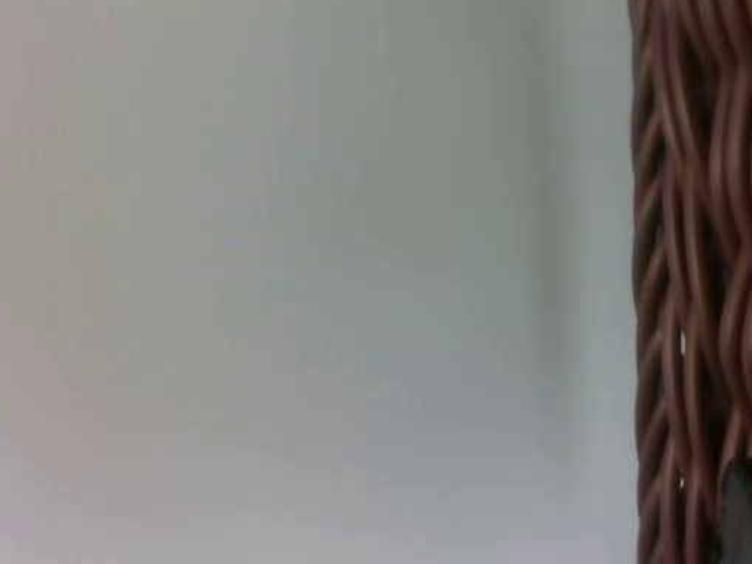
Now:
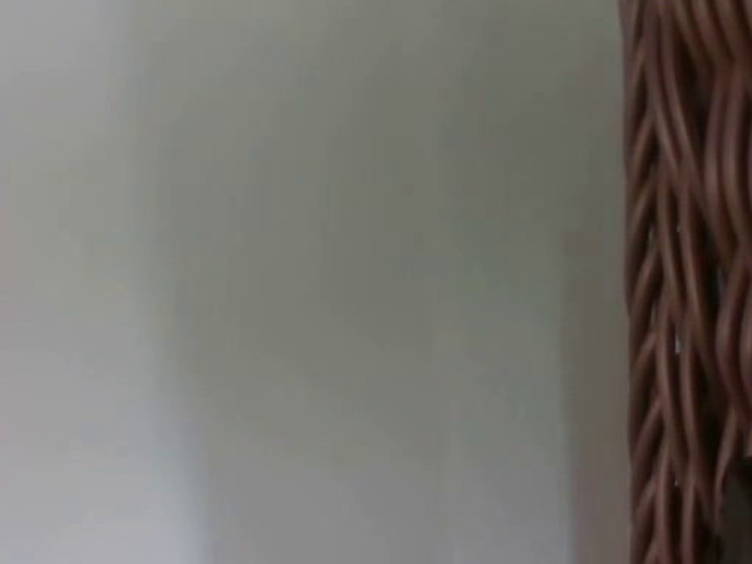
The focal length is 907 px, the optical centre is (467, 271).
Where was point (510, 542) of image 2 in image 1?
[397, 323]
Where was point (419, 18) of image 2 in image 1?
[357, 15]
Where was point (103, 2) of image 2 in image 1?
out of view
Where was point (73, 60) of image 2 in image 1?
[168, 20]
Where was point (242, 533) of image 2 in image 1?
[239, 281]
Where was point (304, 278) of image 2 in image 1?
[282, 149]
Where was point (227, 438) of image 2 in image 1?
[234, 228]
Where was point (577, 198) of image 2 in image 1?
[451, 128]
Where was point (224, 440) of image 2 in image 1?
[232, 229]
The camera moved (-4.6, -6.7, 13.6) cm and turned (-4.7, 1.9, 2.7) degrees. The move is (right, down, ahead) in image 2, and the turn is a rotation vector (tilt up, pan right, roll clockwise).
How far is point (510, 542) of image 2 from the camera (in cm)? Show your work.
Same point in image 1: (397, 323)
Lens distortion: small
With the camera's turn undone = (397, 323) rotated by (4.7, -1.9, -2.7) degrees = (368, 253)
Parallax in y = 253 - 542 = -289 px
Pixels from centre = 253 - 271 = -18 px
Depth = (focal length * move down - pixels from centre * move ahead) / parallax = (907 * (-6.7) - (-18) * 13.6) / (-289) = (-6076.9 - (-244.8)) / (-289) = -5832.1 / (-289) = 20.2 cm
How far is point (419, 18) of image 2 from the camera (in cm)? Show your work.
Same point in image 1: (357, 15)
Lens distortion: small
With the camera's turn undone = (357, 15) rotated by (4.7, -1.9, -2.7) degrees = (309, -62)
Parallax in x = 309 - 419 = -110 px
Pixels from centre = 309 - 467 = -158 px
Depth = (focal length * move right - pixels from centre * move ahead) / parallax = (907 * (-4.6) - (-158) * 13.6) / (-110) = (-4172.2 - (-2148.8)) / (-110) = -2023.4 / (-110) = 18.4 cm
